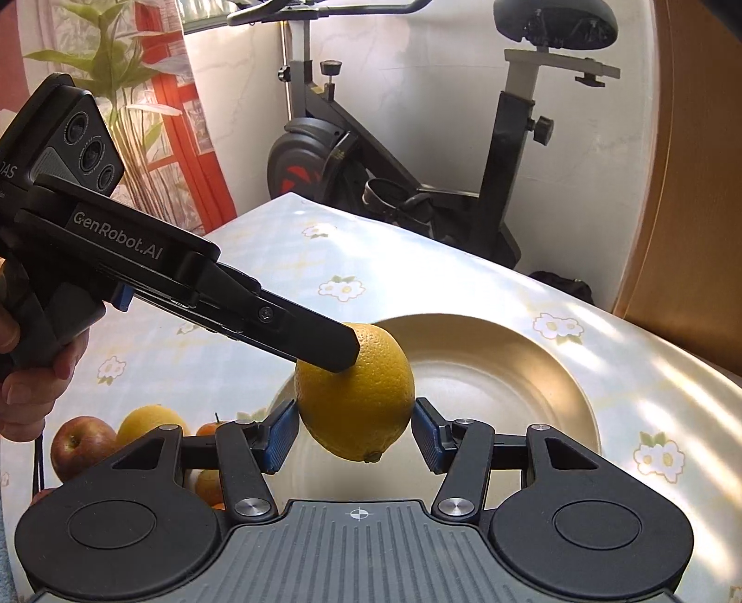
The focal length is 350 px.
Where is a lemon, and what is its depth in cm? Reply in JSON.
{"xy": [356, 411], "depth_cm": 12.1}
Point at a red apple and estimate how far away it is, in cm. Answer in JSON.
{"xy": [83, 440], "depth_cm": 16.9}
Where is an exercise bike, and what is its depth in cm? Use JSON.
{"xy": [328, 160], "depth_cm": 81.2}
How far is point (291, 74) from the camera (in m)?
0.746
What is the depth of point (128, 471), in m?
0.060
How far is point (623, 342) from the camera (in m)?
0.223
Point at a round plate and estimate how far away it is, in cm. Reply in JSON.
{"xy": [477, 369], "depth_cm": 22.5}
